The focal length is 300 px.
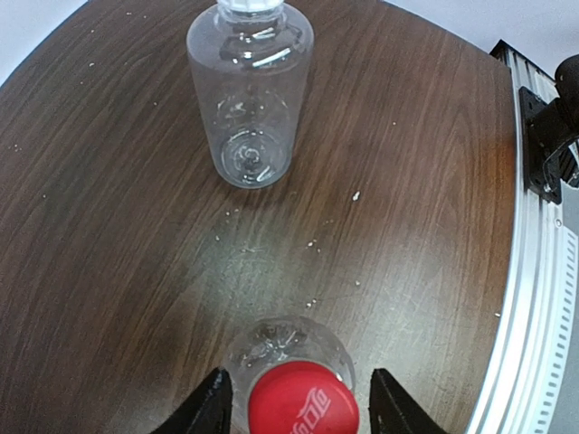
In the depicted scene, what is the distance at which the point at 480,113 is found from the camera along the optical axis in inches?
12.82

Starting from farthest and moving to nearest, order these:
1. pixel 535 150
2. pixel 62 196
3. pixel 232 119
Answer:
pixel 535 150 → pixel 62 196 → pixel 232 119

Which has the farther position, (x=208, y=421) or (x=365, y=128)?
(x=365, y=128)

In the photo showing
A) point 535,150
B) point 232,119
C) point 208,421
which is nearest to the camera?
point 208,421

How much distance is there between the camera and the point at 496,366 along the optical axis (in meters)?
0.23

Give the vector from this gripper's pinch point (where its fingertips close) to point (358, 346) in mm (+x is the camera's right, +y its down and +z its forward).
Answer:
(47, 43, 132)

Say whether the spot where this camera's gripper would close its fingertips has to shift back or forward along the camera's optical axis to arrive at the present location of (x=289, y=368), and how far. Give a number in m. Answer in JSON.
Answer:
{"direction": "back", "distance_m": 0.019}

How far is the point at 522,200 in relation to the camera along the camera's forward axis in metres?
0.29

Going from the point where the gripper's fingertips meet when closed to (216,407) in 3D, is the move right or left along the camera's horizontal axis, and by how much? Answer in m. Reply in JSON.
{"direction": "left", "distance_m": 0.022}

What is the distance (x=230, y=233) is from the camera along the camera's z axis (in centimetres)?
24.2

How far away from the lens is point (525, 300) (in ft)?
0.82

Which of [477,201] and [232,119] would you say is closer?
[232,119]

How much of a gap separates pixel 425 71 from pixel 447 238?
223mm

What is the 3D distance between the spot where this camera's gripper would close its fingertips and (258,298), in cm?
13.9

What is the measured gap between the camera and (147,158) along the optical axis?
25.4 cm

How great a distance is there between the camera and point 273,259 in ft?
0.79

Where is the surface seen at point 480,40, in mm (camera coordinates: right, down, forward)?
(326, -331, 406)

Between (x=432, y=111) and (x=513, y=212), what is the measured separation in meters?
0.15

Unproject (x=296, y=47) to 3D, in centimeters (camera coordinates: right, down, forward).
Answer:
(-0.1, -9.0, 13.5)

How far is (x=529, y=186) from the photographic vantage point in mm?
294

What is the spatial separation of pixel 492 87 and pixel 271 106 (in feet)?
1.24

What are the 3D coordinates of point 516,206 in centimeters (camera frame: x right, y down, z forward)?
(25.0, -2.2, 28.7)

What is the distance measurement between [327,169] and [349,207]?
4.0 centimetres

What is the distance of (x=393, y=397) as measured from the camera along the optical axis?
71 mm

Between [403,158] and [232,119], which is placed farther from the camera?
[403,158]

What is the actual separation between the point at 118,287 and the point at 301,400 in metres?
0.21

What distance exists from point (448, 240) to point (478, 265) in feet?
0.14
